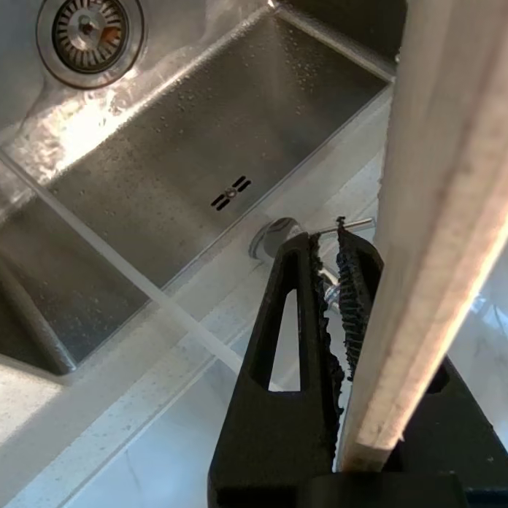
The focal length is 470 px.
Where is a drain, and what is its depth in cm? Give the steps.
Position in the image: (90, 30)
Opposite edges: (38, 44), (141, 44)
Size in the image = 141 − 38 = 103 px
Physical size ≈ 10.9 cm
Depth = focal length × physical size ÷ size in the image = 470 × 10.9 ÷ 103 = 49.7 cm
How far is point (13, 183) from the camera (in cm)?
51.6
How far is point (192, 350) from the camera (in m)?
0.551
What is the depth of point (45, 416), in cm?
44.5
